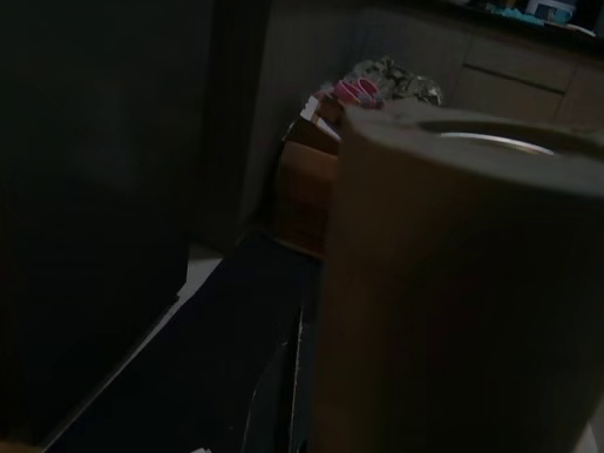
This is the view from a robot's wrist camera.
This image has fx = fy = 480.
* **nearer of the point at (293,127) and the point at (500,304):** point at (500,304)
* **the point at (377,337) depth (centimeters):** 7
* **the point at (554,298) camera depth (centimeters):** 6
